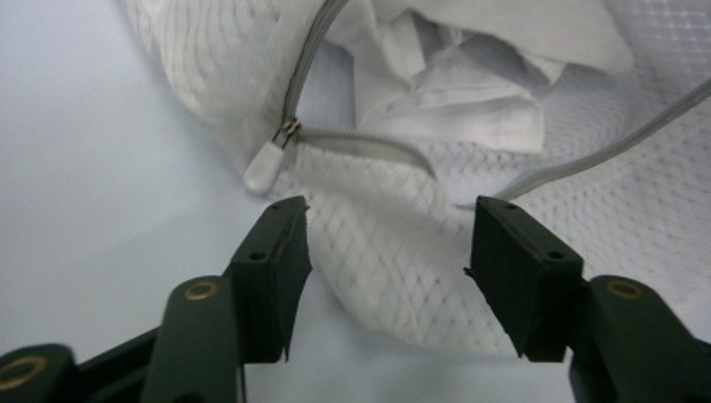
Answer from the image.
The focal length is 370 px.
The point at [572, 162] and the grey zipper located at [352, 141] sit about 0.110m from each other.
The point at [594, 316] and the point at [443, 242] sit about 0.066m from each other.
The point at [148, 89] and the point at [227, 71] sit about 0.051m from each other.
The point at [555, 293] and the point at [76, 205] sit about 0.144m from each other.
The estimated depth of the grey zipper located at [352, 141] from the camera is 0.124m.
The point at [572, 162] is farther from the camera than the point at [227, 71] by 0.055m.
